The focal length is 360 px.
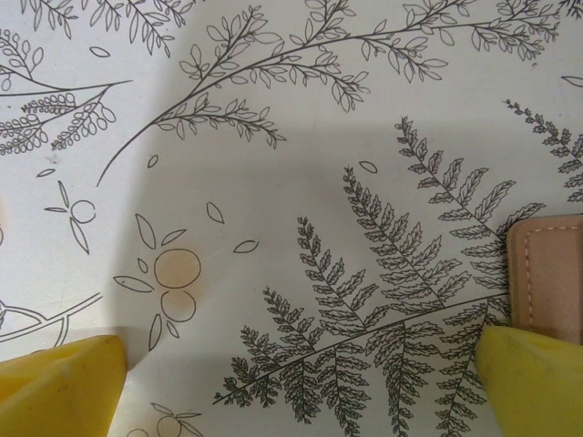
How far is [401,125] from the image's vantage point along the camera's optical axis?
0.095m

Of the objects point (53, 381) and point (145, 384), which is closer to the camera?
point (53, 381)

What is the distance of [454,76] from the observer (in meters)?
0.094

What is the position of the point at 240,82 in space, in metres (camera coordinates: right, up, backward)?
(-0.015, 0.037, -0.096)

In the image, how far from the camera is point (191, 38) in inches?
3.79

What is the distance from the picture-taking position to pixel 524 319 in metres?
0.089

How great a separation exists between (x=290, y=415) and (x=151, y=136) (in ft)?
0.277

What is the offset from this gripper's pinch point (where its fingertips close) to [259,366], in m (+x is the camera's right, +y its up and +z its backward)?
(-0.011, -0.005, -0.001)

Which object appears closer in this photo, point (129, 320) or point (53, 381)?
point (53, 381)

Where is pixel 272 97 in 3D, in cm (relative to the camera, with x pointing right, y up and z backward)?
(-0.6, 3.3, -9.6)

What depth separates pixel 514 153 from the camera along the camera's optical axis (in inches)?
3.69

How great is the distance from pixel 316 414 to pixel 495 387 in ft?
0.150

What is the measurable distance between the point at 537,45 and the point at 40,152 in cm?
13.8

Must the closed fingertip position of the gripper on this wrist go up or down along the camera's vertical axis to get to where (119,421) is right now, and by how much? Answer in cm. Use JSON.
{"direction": "down", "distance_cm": 2.1}

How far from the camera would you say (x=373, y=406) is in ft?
0.309

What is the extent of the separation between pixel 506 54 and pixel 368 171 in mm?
49

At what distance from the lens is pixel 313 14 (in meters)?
0.095

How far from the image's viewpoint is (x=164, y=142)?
0.096 metres

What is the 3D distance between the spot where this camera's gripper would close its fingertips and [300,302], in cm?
1.2

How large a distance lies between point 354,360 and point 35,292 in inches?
3.51

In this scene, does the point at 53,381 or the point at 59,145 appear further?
the point at 59,145

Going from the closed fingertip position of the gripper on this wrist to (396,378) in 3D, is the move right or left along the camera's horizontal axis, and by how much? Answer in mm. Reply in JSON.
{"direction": "right", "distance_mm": 25}

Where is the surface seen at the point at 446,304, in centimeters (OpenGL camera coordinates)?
(4.0, -2.3, -9.4)

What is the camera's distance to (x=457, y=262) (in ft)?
0.308
